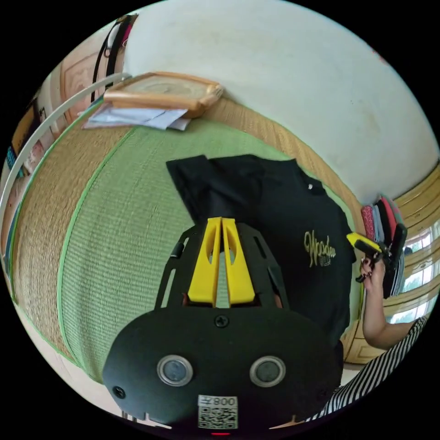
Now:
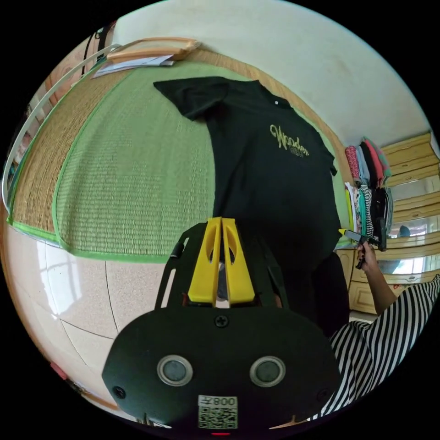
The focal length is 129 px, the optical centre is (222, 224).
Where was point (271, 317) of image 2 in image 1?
on the gripper
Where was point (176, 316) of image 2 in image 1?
on the gripper
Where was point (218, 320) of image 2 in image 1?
on the gripper
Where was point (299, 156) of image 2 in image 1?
[326, 269]
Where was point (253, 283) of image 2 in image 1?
on the gripper
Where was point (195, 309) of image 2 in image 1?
on the gripper
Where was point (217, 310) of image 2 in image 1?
on the gripper
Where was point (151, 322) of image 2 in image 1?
on the gripper
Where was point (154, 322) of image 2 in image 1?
on the gripper
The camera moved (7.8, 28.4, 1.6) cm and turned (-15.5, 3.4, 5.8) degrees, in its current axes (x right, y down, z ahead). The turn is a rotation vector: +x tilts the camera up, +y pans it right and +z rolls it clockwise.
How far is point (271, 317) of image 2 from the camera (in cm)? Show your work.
In image 1: it moves with the camera, so can't triangulate
Depth by eye: about 4.7 cm
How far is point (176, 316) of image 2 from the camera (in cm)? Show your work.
In image 1: it moves with the camera, so can't triangulate
Depth by eye: about 4.8 cm
